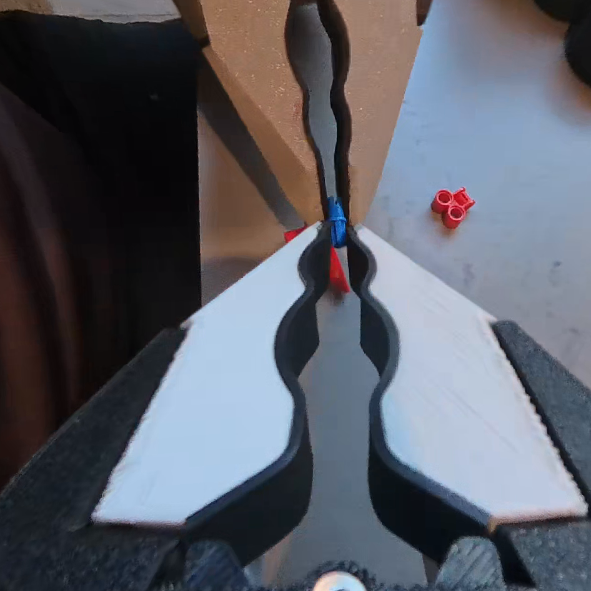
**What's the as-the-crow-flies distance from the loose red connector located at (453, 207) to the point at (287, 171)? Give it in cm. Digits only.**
8.4

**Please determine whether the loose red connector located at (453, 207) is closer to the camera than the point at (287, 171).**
No.

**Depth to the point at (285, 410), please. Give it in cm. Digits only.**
7.9

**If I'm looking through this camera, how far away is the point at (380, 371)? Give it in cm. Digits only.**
10.6

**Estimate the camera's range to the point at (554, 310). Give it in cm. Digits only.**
19.4

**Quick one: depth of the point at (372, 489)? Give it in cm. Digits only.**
7.9

